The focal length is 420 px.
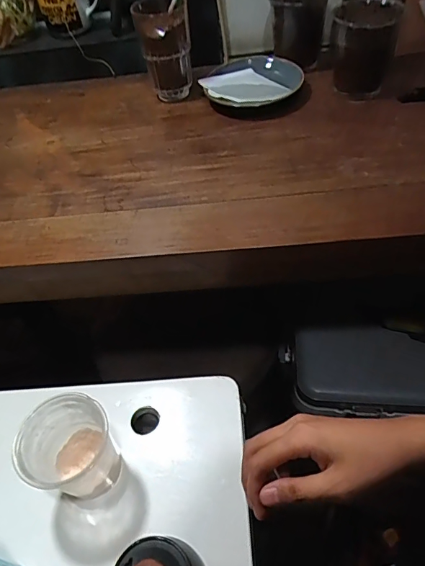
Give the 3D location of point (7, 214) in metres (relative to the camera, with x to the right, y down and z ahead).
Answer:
(-0.254, -0.085, 0.522)

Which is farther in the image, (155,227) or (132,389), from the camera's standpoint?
(132,389)

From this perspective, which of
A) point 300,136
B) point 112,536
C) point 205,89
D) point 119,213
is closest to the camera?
point 112,536

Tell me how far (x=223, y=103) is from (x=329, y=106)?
150mm

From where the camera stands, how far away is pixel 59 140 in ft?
2.034

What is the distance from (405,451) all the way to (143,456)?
29.0 cm

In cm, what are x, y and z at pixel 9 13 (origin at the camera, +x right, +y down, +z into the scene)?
(-32.5, -43.0, 67.2)

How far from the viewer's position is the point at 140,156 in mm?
569

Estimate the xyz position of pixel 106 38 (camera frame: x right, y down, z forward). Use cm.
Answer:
(-17.8, -41.0, 70.9)

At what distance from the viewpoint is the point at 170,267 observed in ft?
1.565

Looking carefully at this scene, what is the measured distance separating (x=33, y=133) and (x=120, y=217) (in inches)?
10.24

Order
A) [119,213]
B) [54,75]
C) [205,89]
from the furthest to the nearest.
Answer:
[54,75]
[205,89]
[119,213]

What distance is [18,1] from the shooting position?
68.4cm

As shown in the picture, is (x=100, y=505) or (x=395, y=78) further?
(x=395, y=78)

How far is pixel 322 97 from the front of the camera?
2.001 ft

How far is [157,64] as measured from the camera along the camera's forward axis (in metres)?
0.605

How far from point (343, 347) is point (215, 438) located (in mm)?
272

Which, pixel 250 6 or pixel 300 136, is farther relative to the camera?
pixel 250 6

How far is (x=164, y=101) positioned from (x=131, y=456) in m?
0.509

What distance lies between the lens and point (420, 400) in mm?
611

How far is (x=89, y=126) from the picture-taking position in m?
0.634

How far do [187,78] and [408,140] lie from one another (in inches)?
12.87

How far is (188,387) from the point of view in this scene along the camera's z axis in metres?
0.536
